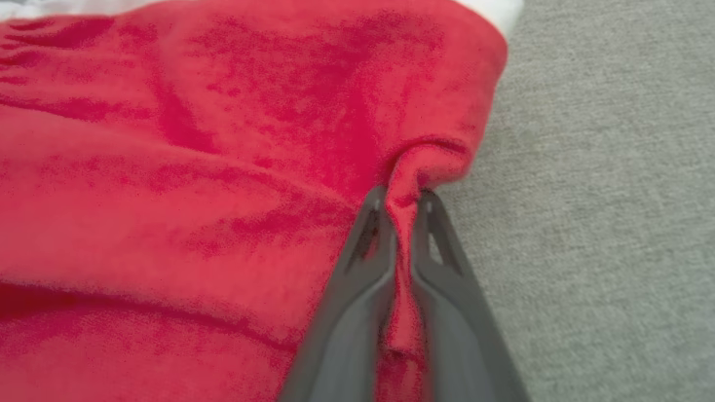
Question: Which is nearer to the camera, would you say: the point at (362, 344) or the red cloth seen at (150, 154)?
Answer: point at (362, 344)

